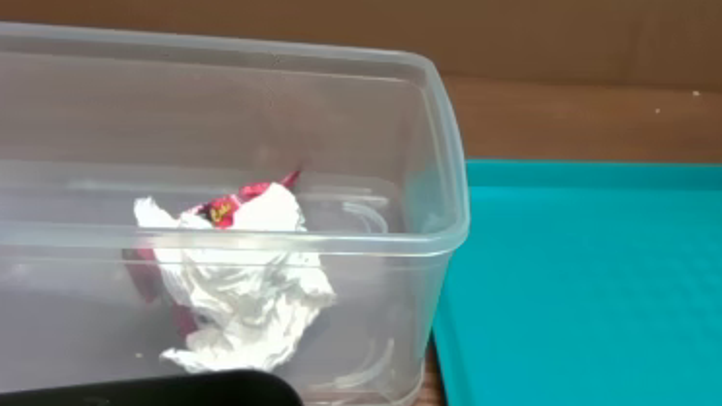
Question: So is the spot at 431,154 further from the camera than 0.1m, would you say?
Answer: Yes

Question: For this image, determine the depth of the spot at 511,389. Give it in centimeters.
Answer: 29.9cm

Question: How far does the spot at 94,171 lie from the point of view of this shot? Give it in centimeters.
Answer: 41.4cm

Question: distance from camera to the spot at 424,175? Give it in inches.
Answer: 12.5in

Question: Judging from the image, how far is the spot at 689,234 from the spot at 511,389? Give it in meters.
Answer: 0.200m

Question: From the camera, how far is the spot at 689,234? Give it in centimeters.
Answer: 41.0cm

